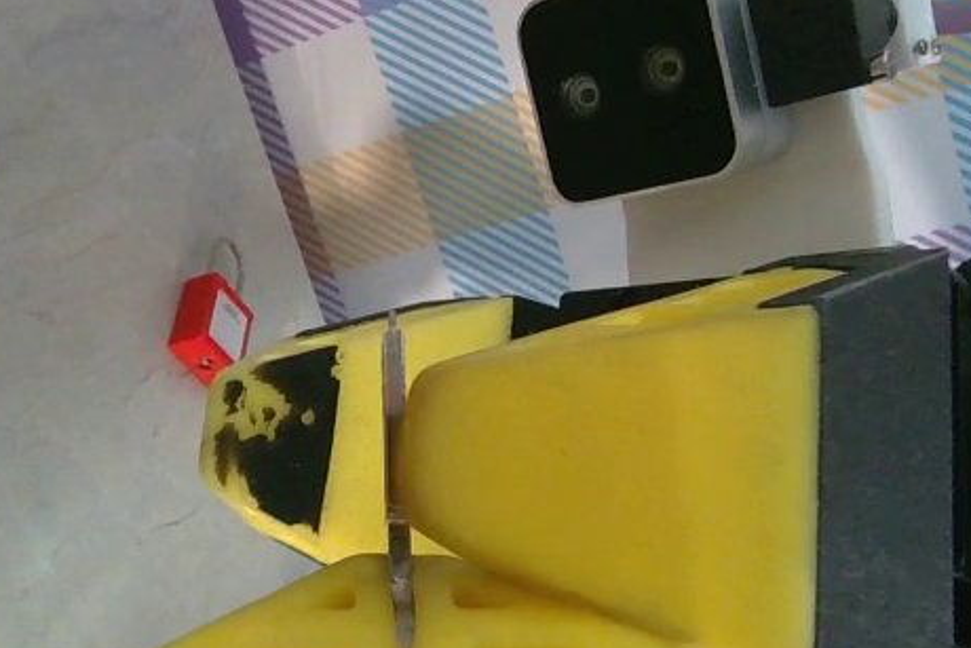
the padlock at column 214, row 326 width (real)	0.043 metres
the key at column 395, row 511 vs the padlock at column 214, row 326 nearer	The key
